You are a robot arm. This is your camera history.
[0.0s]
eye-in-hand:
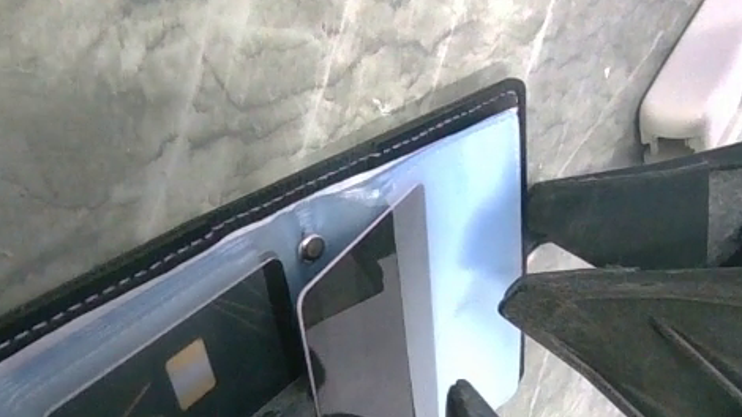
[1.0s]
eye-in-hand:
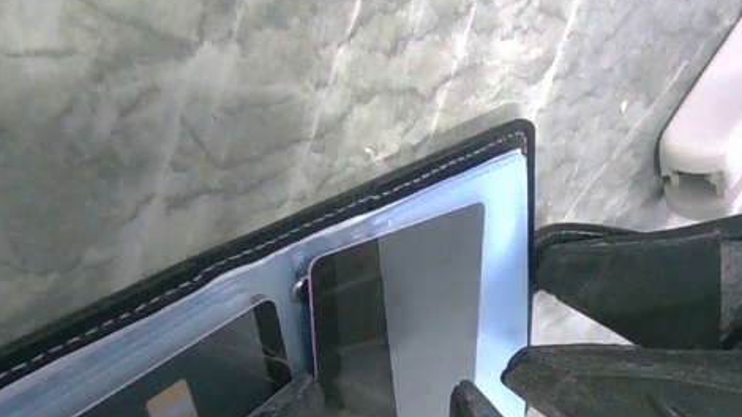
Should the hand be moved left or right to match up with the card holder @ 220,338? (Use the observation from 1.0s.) Left
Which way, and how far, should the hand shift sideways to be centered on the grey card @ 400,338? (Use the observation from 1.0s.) 0.3 centimetres to the right
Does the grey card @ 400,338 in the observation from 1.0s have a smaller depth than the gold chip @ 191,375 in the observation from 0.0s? Nope
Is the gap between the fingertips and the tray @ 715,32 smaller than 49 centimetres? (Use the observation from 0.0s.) Yep
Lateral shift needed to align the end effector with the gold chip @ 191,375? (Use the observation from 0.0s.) 3.3 centimetres to the left
